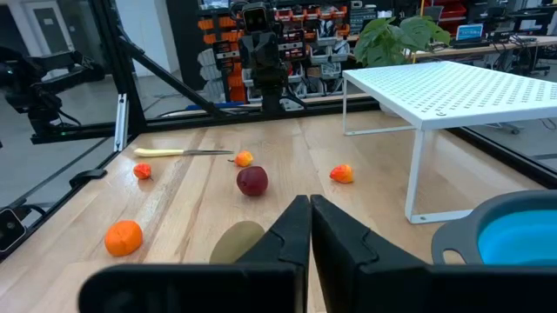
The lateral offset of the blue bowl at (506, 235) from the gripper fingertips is 18.5 cm right.
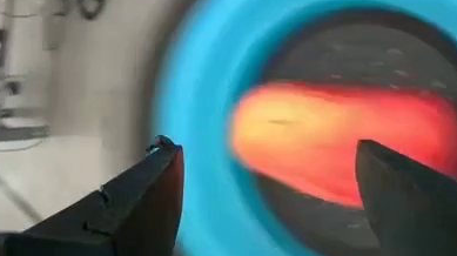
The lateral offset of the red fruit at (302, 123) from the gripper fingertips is 2.2 cm right.
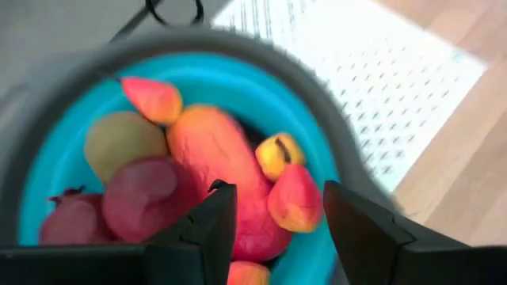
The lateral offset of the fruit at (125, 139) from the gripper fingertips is 8.8 cm left.
